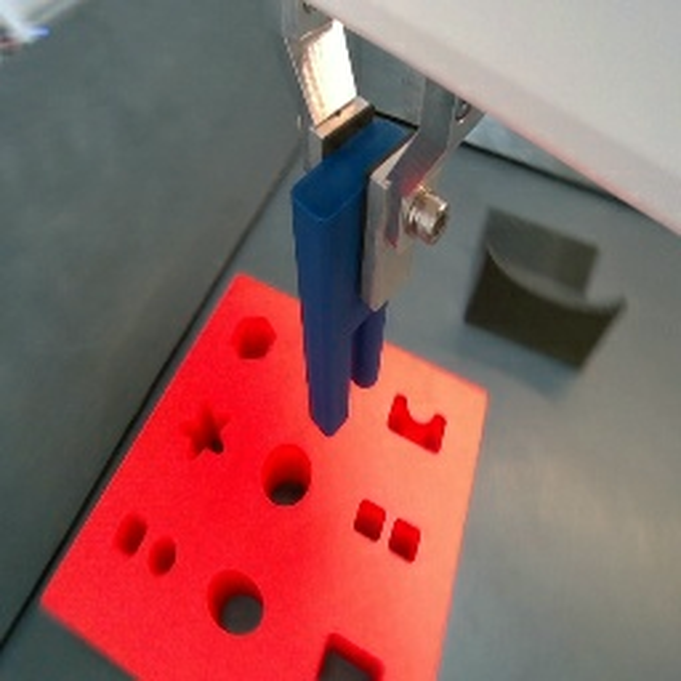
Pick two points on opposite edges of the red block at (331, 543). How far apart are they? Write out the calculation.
True size: about 22.9 cm
Edges: (131, 448), (448, 599)
Size in pixels = sqrt((448 - 131)^2 + (599 - 448)^2) = 351 px
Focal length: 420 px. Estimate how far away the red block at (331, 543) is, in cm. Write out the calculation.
Distance = focal length * true size / size in pixels = 420 * 22.9 / 351 = 27.4 cm
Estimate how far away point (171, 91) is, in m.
0.41
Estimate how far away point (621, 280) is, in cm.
46.5
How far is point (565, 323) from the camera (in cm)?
38.0
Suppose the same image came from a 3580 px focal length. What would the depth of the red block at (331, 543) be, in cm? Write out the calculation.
Distance = focal length * true size / size in pixels = 3580 * 22.9 / 351 = 233.6 cm
